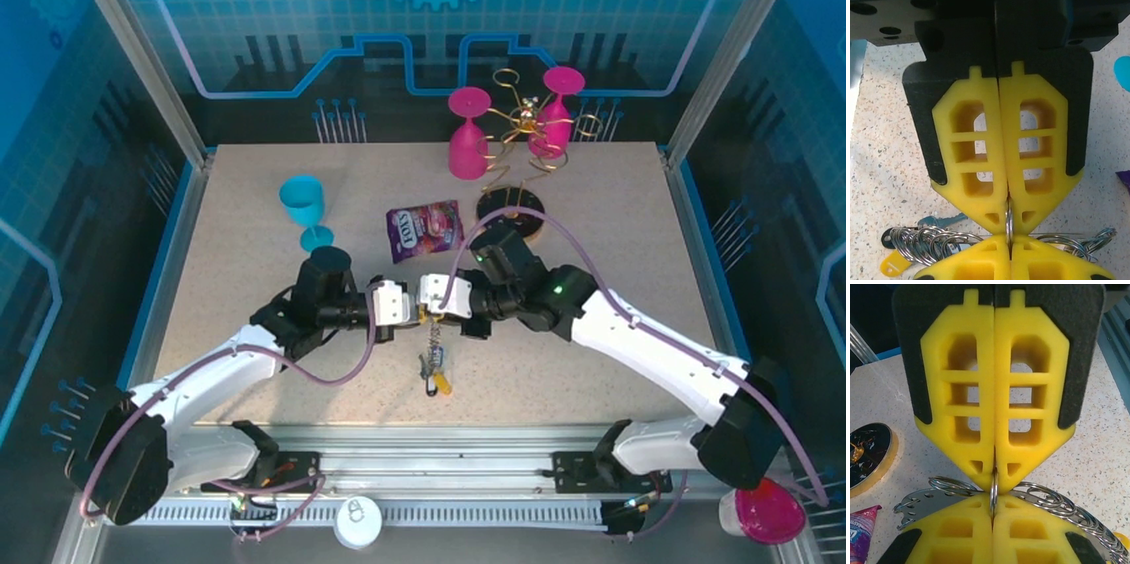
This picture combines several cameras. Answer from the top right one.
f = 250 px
how far the yellow tag at (x=893, y=263) from gripper fingers
Report lengths in inches. Answer in JSON.
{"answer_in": 8.1}

How far ahead of the fingertips, along the approach axis, is the blue key at (x=938, y=221)? Report lengths in inches. Answer in JSON.
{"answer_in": 5.7}

left or right of the jaws: the blue key at (x=938, y=221)
Answer in JSON.
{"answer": "left"}

